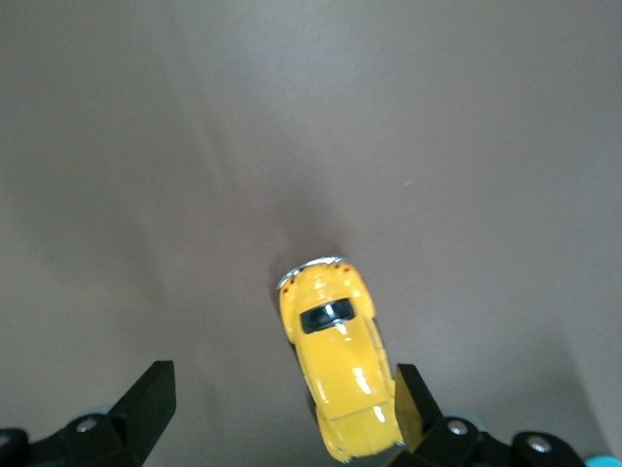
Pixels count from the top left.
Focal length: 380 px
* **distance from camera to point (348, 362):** 0.17 meters
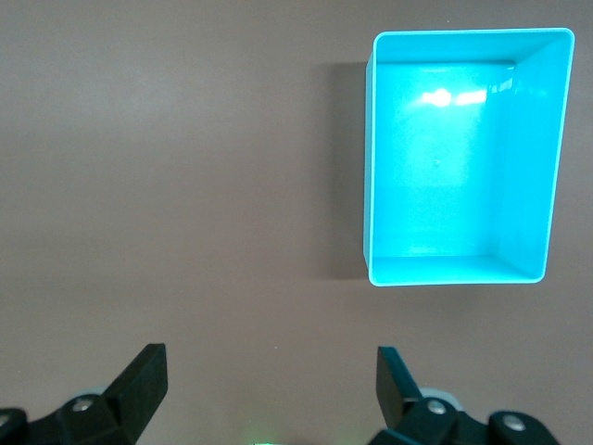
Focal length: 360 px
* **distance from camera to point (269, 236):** 0.58 meters
